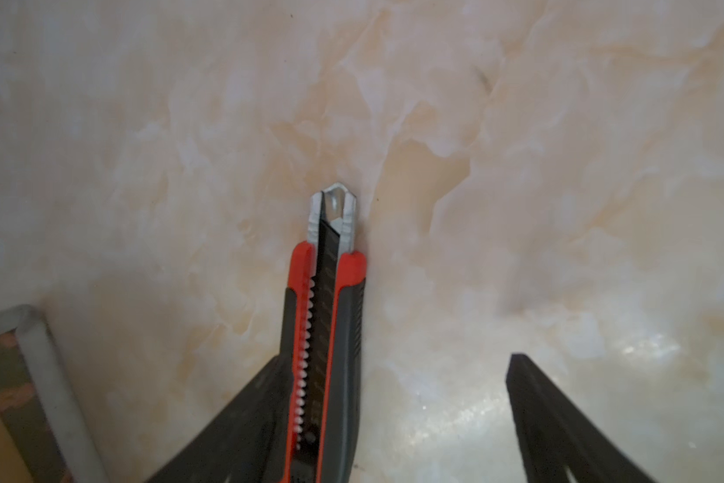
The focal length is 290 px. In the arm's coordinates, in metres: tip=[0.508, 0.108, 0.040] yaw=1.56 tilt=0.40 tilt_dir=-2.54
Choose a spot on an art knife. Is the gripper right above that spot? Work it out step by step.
Art knife: at (328, 322)
Going straight down, the gripper lands at: (415, 336)
Offset right in the picture ≈ -0.034 m
Offset up in the picture ≈ 0.005 m
Picture right, in the arm's axes = (cos(yaw), sin(yaw)) = (cos(1.56), sin(1.56)) = (0.011, 1.000)
Picture up, in the arm's axes = (-sin(yaw), cos(yaw)) = (-1.000, 0.011)
Move = offset right × picture right + offset up × picture up = -0.034 × (0.011, 1.000) + 0.005 × (-1.000, 0.011) = (-0.005, -0.034) m
New position = tip + move = (0.508, 0.108) + (-0.005, -0.034) = (0.503, 0.074) m
Length of the move = √((-0.005)² + (-0.034)²) = 0.034 m
Lined up (within 0.02 m)? 0.034 ≥ 0.02, so no
